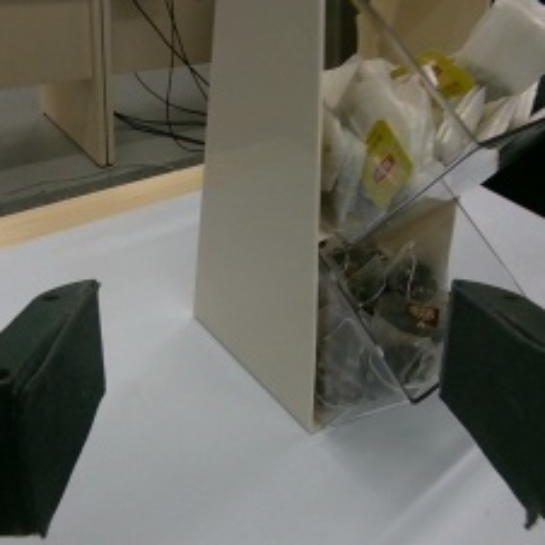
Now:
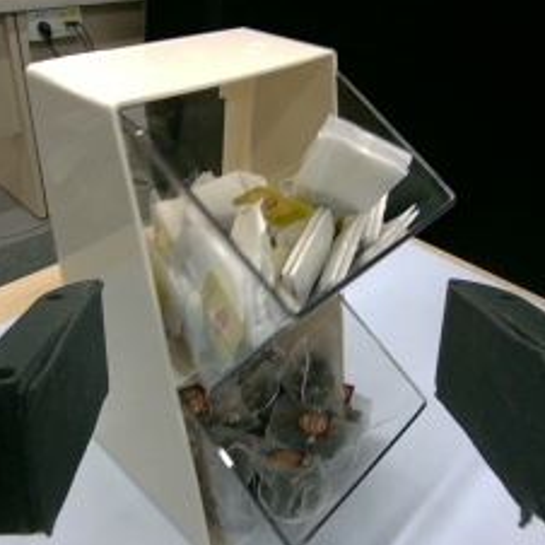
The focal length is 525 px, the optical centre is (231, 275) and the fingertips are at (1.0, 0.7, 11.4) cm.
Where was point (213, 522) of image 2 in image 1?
[320, 390]
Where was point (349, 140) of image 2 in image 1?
[525, 9]
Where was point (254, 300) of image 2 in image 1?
[423, 147]
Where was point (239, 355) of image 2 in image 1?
[395, 203]
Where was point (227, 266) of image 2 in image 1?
[402, 114]
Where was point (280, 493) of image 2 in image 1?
[398, 358]
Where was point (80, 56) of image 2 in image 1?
out of view
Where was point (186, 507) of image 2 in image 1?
[294, 378]
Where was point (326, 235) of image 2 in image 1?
[477, 114]
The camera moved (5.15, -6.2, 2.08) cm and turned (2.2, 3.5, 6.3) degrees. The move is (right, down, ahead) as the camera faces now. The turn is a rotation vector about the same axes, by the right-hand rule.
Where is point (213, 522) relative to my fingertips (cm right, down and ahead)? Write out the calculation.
In image 1: (320, 390)
Lens distortion: small
With the camera's turn undone = (320, 390) rotated by (-2.2, -3.5, -6.3) degrees = (301, 401)
Shift in y = 401 - 522 = -121 px
Pixels from centre = 401 - 275 = 126 px
Depth = (focal length * move down - pixels from centre * move ahead) / shift = (525 * (-6.2) - 126 * 2.08) / (-121) = (-3255 - 262.08) / (-121) = -3517.08 / (-121) = 29.1 cm
Right of the camera = (x - centre x) * depth / focal length = (213 - 231) * 29.1 / 525 = -1.0 cm
Down from the camera = (y - centre y) * depth / focal length = (522 - 275) * 29.1 / 525 = 13.7 cm
Offset = (right, down, depth) - fingertips = (-1.0, 13.7, 29.1) - (1.0, 0.7, 11.4) = (-2.0, 13.0, 17.7) cm
Is that point where the fingertips would close? no
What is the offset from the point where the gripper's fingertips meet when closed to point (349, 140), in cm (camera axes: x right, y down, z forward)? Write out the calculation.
In image 1: (525, 9)
Lens distortion: small
With the camera's turn undone = (525, 9) rotated by (-2.2, -3.5, -6.3) degrees = (451, 14)
Shift in y = 14 - 140 = -126 px
Pixels from centre = 14 - 275 = -261 px
Depth = (focal length * move down - pixels from centre * move ahead) / shift = (525 * (-6.2) - (-261) * 2.08) / (-126) = (-3255 - (-542.88)) / (-126) = -2712.12 / (-126) = 21.5 cm
Right of the camera = (x - centre x) * depth / focal length = (349 - 231) * 21.5 / 525 = 4.8 cm
Down from the camera = (y - centre y) * depth / focal length = (140 - 275) * 21.5 / 525 = -5.5 cm
Offset = (right, down, depth) - fingertips = (4.8, -5.5, 21.5) - (1.0, 0.7, 11.4) = (3.8, -6.2, 10.1) cm
Is that point where the fingertips would close? no
